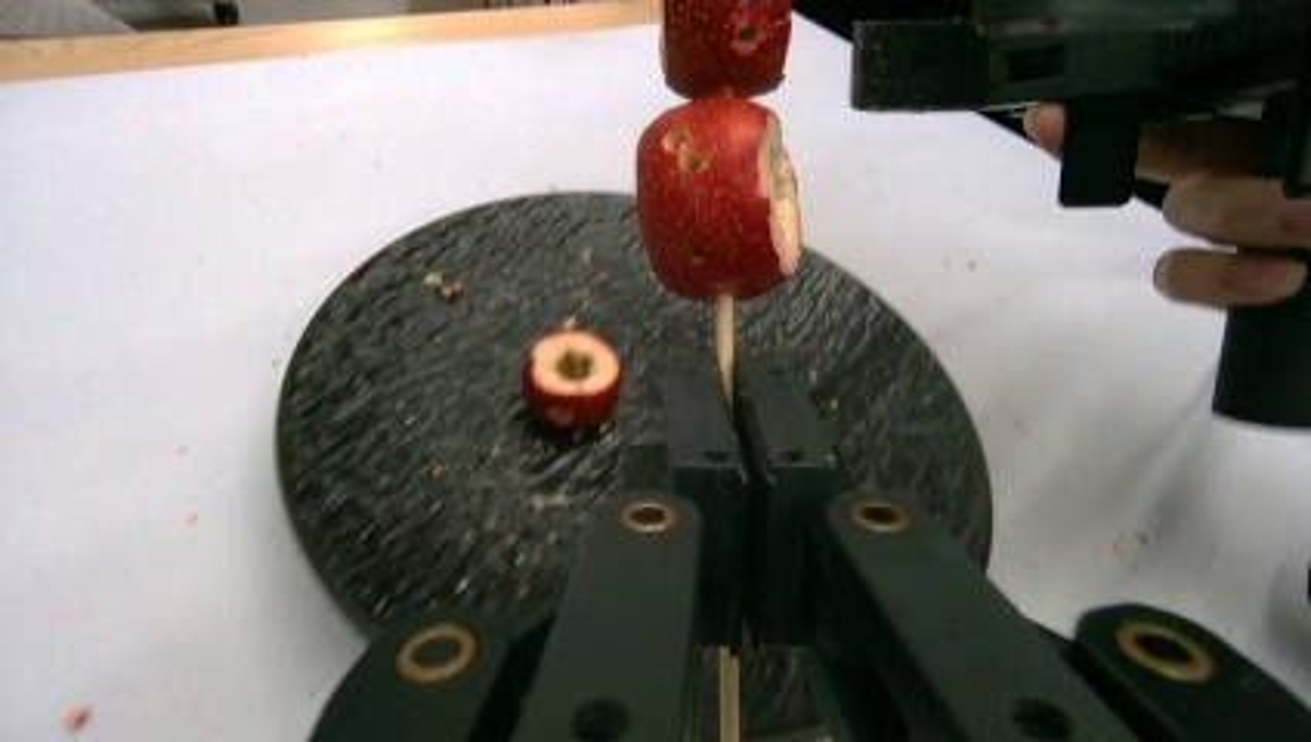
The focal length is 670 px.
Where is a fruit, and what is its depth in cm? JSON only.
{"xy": [715, 180], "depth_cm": 8.6}
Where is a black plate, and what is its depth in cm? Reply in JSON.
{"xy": [440, 496], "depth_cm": 17.5}
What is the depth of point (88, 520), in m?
0.167
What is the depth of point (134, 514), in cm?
17.0
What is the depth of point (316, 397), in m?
0.181
